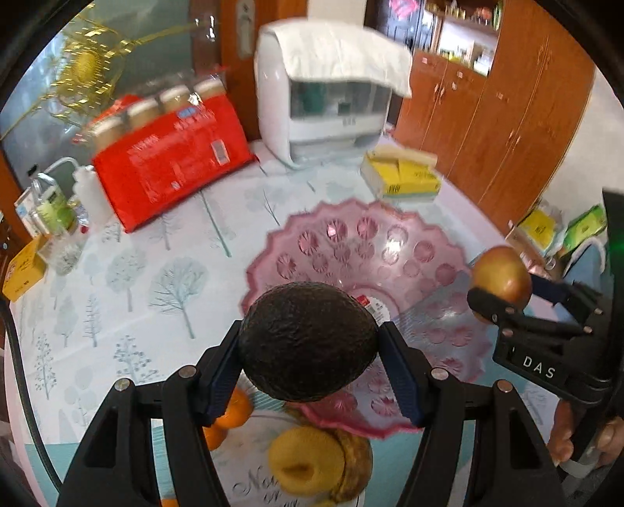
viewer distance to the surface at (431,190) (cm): 40.7
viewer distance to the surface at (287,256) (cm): 27.3
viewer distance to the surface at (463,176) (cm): 150.5
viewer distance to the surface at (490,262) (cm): 15.2
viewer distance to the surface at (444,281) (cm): 27.8
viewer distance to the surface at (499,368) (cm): 24.2
